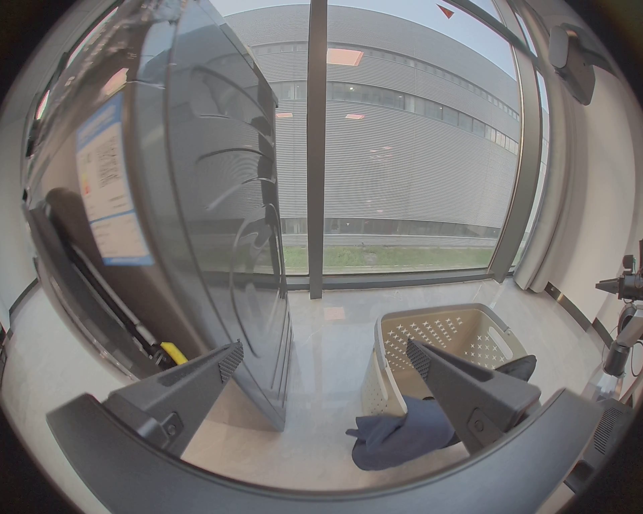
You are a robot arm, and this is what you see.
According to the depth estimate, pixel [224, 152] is 0.15 metres from the camera.
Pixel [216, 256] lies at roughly 0.15 metres from the camera.
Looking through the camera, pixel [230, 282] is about 0.18 metres away.
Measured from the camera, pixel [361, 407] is 0.45 metres away.
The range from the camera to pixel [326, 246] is 0.98 metres.
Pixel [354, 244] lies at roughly 0.98 metres from the camera.
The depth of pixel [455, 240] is 1.01 metres.
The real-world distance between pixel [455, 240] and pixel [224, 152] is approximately 1.33 metres.
